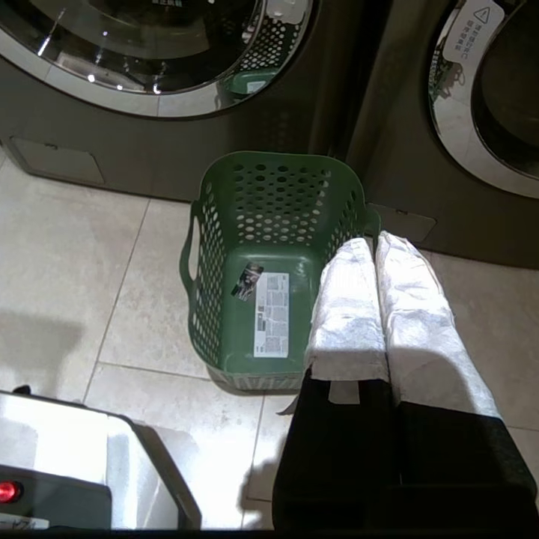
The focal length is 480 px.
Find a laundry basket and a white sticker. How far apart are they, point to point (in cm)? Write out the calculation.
Laundry basket: at (280, 210), depth ~ 98.4 cm
White sticker: at (273, 281), depth ~ 108.2 cm
Gap across the image ~ 14.9 cm
Depth gap = 108.2 - 98.4 = 9.8 cm
Straight-line distance = sqrt(gap across the image**2 + depth gap**2) = sqrt(14.9**2 + 9.8**2) = 17.8 cm
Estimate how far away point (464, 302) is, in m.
1.14
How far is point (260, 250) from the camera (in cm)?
108.9
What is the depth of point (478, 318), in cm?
112.5
